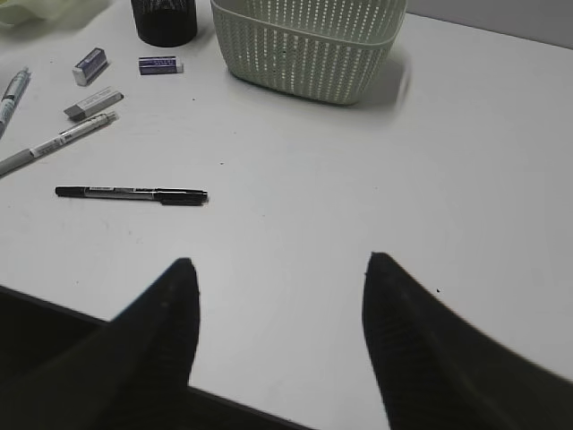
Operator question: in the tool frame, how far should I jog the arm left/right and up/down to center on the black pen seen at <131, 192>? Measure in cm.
left: 13.7 cm, then down: 9.0 cm
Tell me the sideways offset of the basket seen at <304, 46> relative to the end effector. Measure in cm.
right: 2.8 cm
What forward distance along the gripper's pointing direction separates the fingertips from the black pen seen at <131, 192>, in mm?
about 277 mm
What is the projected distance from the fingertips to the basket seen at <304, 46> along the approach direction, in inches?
about 14.8 in
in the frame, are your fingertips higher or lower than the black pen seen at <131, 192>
lower
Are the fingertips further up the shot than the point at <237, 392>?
yes
